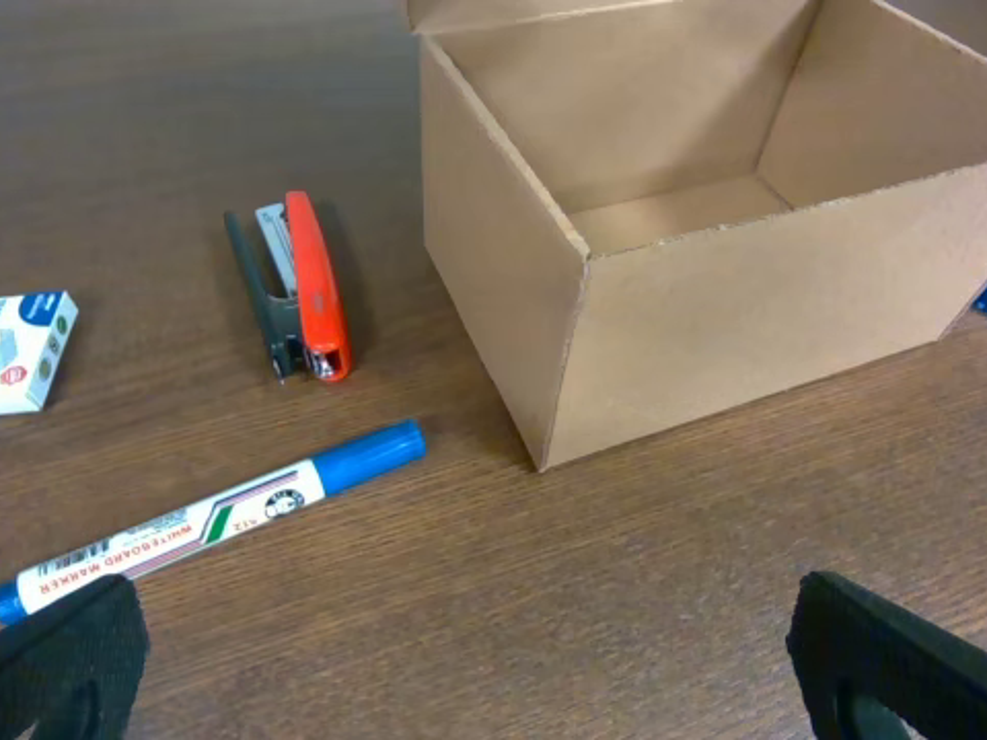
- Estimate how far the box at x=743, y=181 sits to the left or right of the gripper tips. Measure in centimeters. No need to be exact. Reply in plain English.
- With respect to the gripper tips, the lateral displacement of the box at x=743, y=181 is 14 cm to the right.
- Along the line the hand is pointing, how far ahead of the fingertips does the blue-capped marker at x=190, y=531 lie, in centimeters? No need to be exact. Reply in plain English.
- The along-axis distance from the fingertips to the blue-capped marker at x=190, y=531 works out to 10 cm.
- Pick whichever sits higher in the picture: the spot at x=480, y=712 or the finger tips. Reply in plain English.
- In the picture, the finger tips appear higher than the spot at x=480, y=712.
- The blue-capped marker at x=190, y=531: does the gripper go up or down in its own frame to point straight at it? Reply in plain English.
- To aim directly at the blue-capped marker at x=190, y=531, the end effector must shift, in its own frame, down.
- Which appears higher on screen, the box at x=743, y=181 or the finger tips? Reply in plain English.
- In the photo, the box at x=743, y=181 appears higher than the finger tips.
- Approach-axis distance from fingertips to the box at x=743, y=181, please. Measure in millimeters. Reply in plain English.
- Looking down the gripper's axis, the fingertips are behind the box at x=743, y=181 by 294 mm.
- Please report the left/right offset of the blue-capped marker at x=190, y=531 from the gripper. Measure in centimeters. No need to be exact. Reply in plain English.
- With respect to the gripper tips, the lateral displacement of the blue-capped marker at x=190, y=531 is 9 cm to the left.
